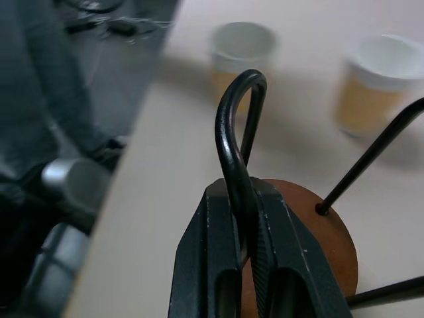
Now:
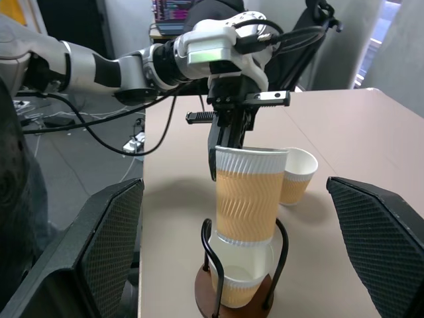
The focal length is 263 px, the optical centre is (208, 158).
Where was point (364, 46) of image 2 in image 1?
out of view
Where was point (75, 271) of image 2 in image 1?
on the gripper
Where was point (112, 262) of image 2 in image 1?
on the gripper
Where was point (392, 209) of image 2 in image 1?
on the gripper
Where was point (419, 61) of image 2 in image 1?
out of view
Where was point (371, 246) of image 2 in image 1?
on the gripper
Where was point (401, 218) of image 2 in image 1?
on the gripper
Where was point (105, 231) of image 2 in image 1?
on the gripper
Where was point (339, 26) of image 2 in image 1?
out of view
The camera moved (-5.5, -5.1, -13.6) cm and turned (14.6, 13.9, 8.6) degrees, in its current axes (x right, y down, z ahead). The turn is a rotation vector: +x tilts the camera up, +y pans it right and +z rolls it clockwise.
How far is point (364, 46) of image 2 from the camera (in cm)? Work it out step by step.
Match in image 1: out of view, so can't triangulate
Depth ≈ 106.7 cm
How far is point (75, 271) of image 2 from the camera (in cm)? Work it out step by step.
Match in image 1: it moves with the camera, so can't triangulate
Depth ≈ 5.7 cm
